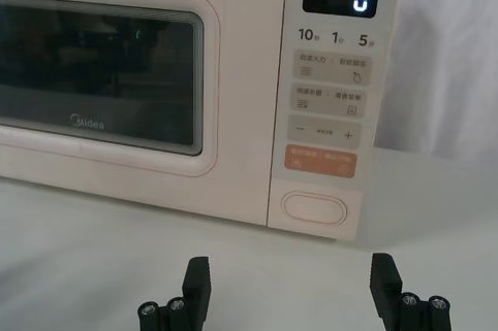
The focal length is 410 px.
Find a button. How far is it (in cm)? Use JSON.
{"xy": [314, 207], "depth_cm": 35.8}
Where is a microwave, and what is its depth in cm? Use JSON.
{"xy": [174, 63], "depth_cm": 34.3}
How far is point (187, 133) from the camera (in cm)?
36.4
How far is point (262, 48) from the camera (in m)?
0.316
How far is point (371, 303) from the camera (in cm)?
31.8
